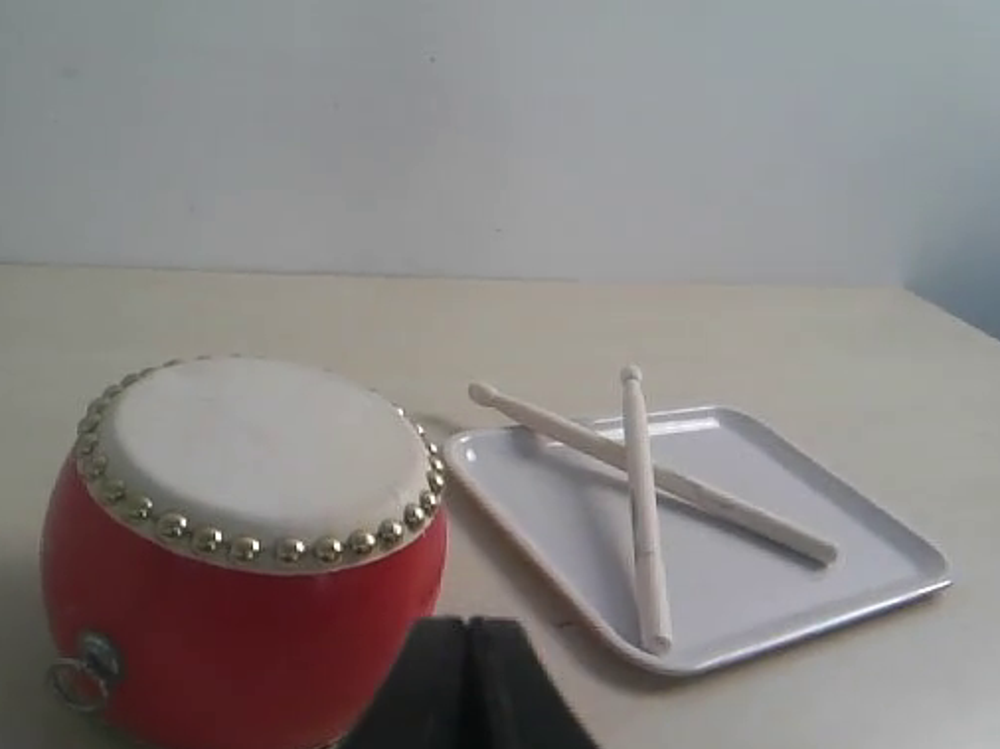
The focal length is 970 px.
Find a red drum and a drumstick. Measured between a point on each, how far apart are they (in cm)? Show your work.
Red drum: at (246, 524), depth ≈ 28.7 cm
Drumstick: at (708, 499), depth ≈ 55.9 cm
Offset across the image ≈ 20.5 cm
Depth offset = 55.9 - 28.7 = 27.2 cm
Straight-line distance = √(offset across the image² + depth offset²) = √(20.5² + 27.2²) = 34.1 cm
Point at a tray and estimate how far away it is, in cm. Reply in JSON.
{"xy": [748, 597], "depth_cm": 50.0}
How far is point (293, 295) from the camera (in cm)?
69.9
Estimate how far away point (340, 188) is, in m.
0.714
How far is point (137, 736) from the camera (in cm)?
32.3
